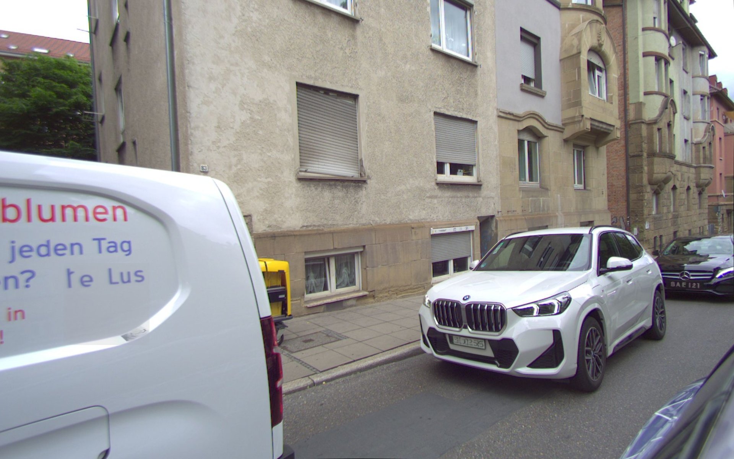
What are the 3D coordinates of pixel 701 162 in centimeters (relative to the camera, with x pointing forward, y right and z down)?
(2784, 2488, -441)

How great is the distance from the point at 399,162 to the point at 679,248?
8.23 m

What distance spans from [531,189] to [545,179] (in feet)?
4.82

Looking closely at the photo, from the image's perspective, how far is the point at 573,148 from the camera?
14296mm

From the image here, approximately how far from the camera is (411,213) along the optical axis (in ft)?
28.7

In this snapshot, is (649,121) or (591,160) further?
(649,121)

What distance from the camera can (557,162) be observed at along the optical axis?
13.5m

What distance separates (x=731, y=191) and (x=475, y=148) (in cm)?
4161

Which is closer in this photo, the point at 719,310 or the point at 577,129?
the point at 719,310

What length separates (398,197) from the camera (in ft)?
28.0

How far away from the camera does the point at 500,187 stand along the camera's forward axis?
11121 millimetres

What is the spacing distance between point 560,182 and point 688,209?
19193 mm

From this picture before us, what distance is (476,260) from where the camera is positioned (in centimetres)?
562

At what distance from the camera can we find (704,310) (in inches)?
279

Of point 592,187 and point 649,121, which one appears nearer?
point 592,187

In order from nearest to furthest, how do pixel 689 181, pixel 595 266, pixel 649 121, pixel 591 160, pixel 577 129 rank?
1. pixel 595 266
2. pixel 577 129
3. pixel 591 160
4. pixel 649 121
5. pixel 689 181

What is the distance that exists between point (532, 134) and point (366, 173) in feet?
25.5

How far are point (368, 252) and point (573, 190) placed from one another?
34.0 ft

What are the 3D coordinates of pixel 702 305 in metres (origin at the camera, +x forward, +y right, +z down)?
(7.64, 6.85, 1.55)

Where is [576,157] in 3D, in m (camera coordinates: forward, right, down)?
(15.26, 8.61, -2.63)

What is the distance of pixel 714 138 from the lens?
92.9 ft

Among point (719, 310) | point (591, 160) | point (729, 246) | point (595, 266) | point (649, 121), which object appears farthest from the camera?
point (649, 121)

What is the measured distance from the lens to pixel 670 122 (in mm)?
20512
